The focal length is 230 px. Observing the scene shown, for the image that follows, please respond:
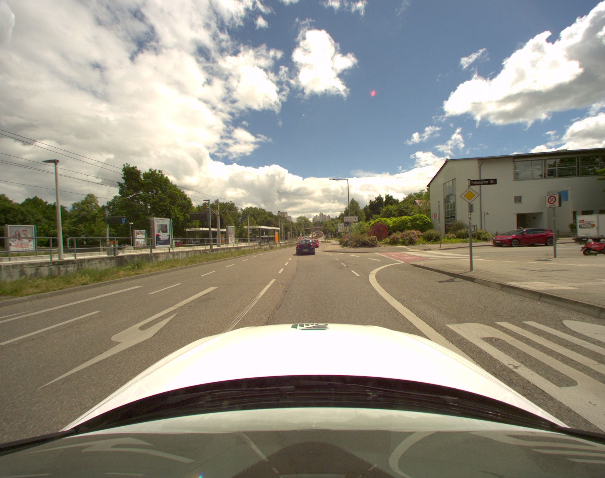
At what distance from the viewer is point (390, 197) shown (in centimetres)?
6582

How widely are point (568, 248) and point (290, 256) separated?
19.6 metres

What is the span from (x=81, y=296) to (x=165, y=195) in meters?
36.9

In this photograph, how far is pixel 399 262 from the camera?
1278cm

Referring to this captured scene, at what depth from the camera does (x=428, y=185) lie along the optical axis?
155 ft

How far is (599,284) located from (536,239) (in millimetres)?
18574

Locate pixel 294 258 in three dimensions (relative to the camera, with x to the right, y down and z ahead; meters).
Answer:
(-0.92, 1.58, 16.93)

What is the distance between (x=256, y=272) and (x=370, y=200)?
5607 cm

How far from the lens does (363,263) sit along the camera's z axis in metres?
13.0

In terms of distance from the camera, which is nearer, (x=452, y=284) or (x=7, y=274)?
(x=452, y=284)

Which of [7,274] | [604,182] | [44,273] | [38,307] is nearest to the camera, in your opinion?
[38,307]

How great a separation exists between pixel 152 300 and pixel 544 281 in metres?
10.0

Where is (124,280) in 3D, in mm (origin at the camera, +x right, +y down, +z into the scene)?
(-6790, 1586, 8429)

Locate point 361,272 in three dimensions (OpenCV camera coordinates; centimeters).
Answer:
(238, 152, 986)

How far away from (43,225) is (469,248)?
71162 millimetres

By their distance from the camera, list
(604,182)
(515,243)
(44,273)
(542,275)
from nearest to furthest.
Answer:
1. (542,275)
2. (44,273)
3. (515,243)
4. (604,182)

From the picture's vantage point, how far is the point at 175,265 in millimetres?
12092

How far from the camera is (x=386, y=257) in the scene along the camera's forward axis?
1576 cm

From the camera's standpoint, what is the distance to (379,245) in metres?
25.1

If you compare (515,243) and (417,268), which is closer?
(417,268)

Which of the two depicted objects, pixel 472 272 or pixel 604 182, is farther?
pixel 604 182

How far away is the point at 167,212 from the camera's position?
36496mm

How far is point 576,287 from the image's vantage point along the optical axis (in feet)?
16.5
